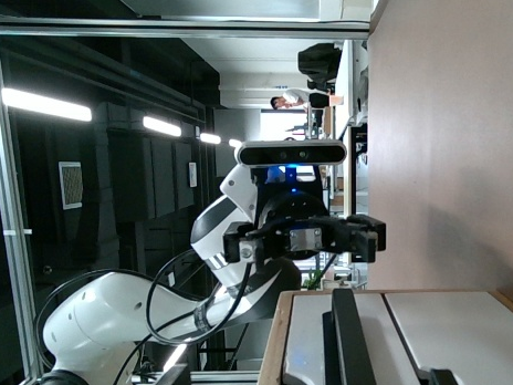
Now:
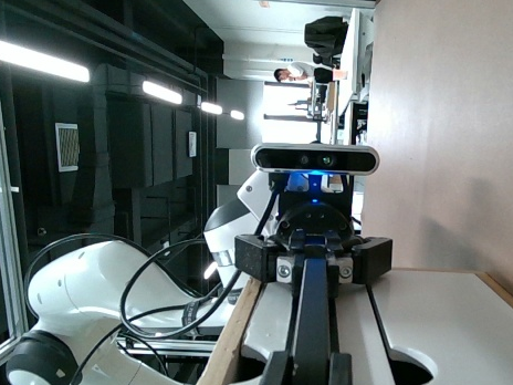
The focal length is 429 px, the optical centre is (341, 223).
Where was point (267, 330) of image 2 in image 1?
[303, 358]
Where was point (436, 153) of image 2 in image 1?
[439, 177]
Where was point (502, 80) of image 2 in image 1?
[499, 111]
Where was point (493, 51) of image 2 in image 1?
[488, 84]
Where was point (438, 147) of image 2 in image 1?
[441, 172]
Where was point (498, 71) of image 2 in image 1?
[494, 102]
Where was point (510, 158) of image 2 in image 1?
[512, 183]
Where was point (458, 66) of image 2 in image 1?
[455, 97]
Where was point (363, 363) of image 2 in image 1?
out of view
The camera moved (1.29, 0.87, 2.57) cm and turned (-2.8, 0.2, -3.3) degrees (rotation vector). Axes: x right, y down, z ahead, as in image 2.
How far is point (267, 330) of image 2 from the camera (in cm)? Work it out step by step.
Same point in image 1: (303, 358)
Lens distortion: small
Without the rotation = (303, 358) rotated by (2.8, -0.2, 3.3) degrees = (295, 333)
Shift in x = 295 - 267 = 28 px
Pixels from centre = 295 - 341 = -46 px
Depth = (focal length * move right - pixels from centre * move ahead) / shift = (429 * 1.29 - (-46) * 2.57) / 28 = (553.41 - (-118.22)) / 28 = 671.63 / 28 = 24.0 cm
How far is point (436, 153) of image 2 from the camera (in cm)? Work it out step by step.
Same point in image 1: (439, 177)
Lens distortion: small
Without the rotation = (439, 177) rotated by (2.8, -0.2, 3.3) degrees = (441, 161)
Shift in y = 161 - 153 = 8 px, too small to triangulate
Estimated depth: about 57.7 cm
